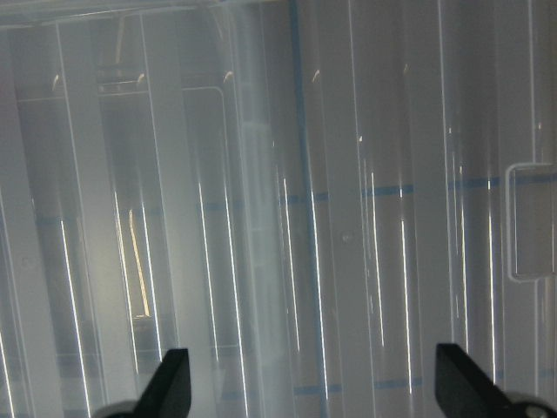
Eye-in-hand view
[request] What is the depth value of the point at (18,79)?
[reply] 0.452 m
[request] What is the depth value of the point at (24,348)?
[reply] 0.488 m
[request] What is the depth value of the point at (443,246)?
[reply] 0.479 m
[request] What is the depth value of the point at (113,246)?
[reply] 0.475 m
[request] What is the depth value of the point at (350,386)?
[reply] 0.497 m
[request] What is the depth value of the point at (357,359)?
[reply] 0.494 m
